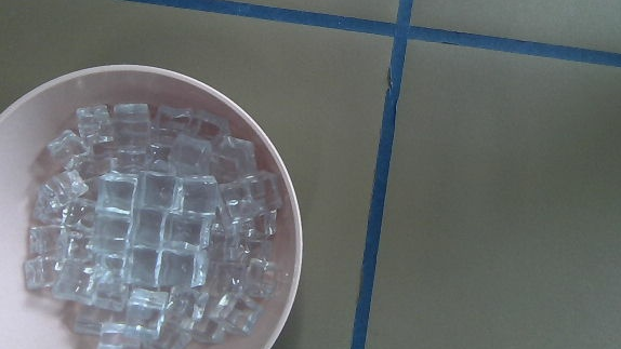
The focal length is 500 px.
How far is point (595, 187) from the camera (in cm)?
37.5
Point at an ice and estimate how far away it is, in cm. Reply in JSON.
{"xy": [119, 347], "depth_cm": 32.2}
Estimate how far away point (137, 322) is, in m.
0.325
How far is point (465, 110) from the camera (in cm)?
37.8
